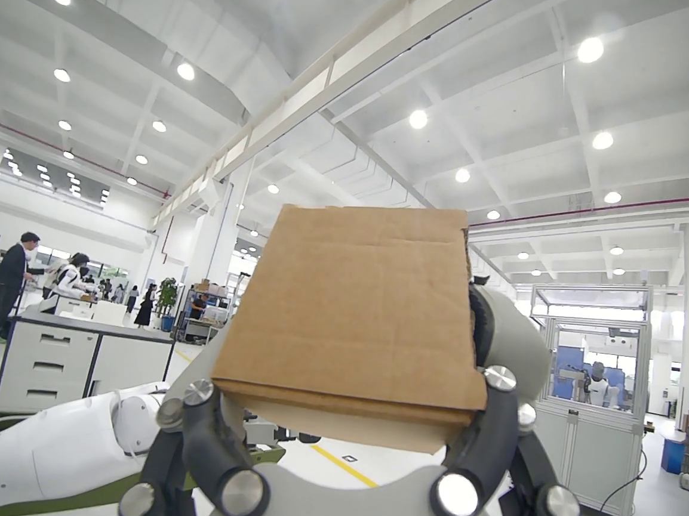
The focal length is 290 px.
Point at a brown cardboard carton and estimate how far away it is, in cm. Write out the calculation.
Pixel: (352, 320)
Opposite edges: (233, 321), (471, 332)
Apparent span = √((471 − 233)² + (332 − 321)²) = 238 px
True span ≈ 7.6 cm
Depth = focal length × true span / apparent span = 290 × 7.6 / 238 = 9.3 cm
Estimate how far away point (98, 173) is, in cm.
585.4
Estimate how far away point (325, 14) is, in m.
2.826
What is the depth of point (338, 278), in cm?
9.9
